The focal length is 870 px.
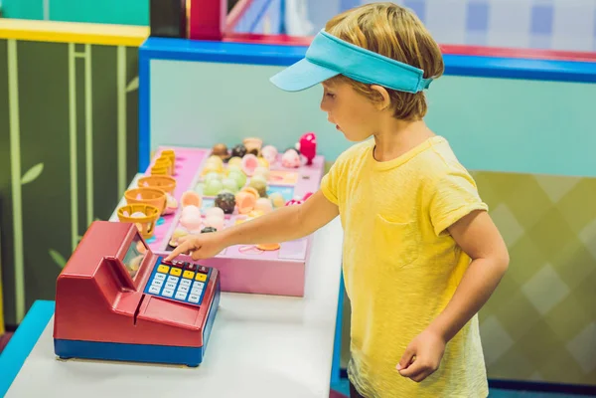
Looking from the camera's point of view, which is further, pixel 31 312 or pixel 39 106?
pixel 39 106

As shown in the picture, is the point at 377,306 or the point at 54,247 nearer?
the point at 377,306

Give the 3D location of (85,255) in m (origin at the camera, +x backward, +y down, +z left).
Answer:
(-1.32, 0.08, 0.32)

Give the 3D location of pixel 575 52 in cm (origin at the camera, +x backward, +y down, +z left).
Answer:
(-208, -35, -66)

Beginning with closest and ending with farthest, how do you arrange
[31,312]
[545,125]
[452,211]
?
1. [452,211]
2. [31,312]
3. [545,125]

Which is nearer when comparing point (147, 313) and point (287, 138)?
point (147, 313)

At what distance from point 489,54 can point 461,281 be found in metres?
1.03

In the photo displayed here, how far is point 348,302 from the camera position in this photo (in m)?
2.28

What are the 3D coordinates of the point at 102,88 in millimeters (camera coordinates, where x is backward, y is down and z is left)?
(-2229, -284, 500)

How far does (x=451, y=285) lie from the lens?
1277mm

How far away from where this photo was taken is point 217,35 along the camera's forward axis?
210 cm

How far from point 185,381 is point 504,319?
1.25 m

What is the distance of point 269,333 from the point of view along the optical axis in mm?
1384

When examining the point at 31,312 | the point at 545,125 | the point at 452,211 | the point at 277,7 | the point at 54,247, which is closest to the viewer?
the point at 452,211

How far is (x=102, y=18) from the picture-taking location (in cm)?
353

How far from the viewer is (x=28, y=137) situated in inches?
89.6

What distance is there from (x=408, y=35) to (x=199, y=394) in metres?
0.58

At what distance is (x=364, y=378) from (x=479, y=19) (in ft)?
7.78

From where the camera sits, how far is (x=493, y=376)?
7.74 feet

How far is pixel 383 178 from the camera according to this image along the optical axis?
1271 millimetres

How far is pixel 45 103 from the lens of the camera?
88.4 inches

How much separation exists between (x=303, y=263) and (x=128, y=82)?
956 mm

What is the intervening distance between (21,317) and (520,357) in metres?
1.38
